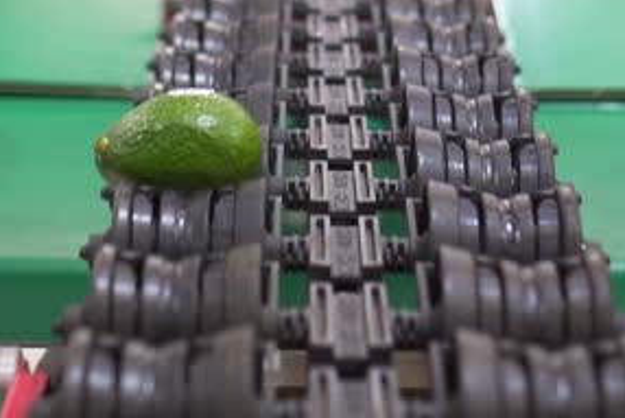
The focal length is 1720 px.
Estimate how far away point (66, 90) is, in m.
1.427
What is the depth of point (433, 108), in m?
1.153
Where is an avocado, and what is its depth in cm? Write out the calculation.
Location: (182, 143)
Edge pixels: (95, 147), (258, 136)
Apparent size = √((258 − 95)² + (147 − 136)²) = 163 px
True size ≈ 10.0 cm
Depth = focal length × true size ÷ apparent size = 1720 × 10.0 ÷ 163 = 105.5 cm
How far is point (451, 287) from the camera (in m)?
0.970
